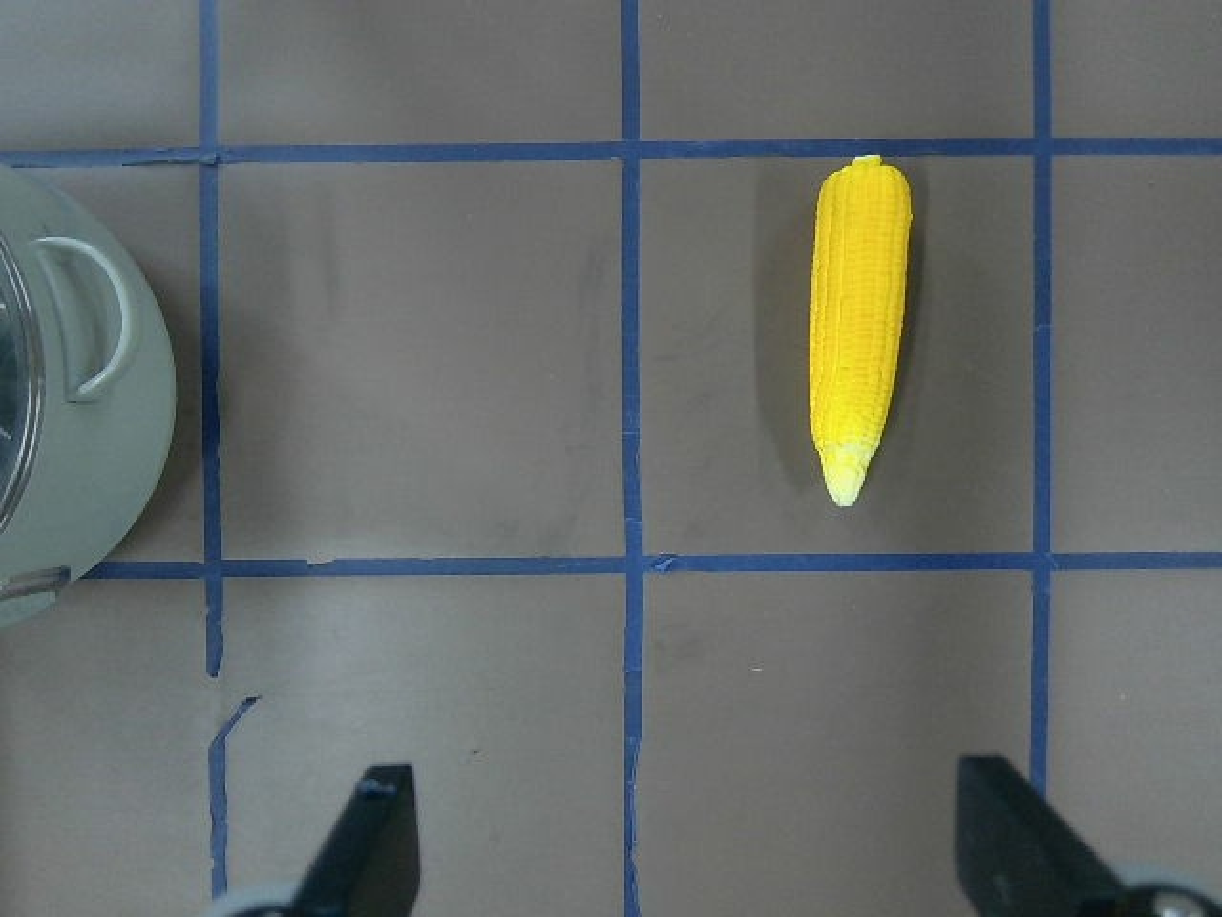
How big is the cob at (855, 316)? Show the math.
Actual size ≈ 18.8 cm
Edge pixels: (839, 505), (869, 155)
Apparent size = √((869 - 839)² + (505 - 155)²) = 351 px
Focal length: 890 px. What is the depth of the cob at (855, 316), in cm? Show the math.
Distance from the camera = focal length · actual size / apparent size = 890 · 18.8 / 351 = 47.7 cm
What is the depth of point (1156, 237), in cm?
50.9
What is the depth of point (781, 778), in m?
0.522
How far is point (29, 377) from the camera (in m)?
0.375
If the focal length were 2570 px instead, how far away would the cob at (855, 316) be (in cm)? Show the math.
Distance from the camera = focal length · actual size / apparent size = 2570 · 18.8 / 351 = 137.7 cm
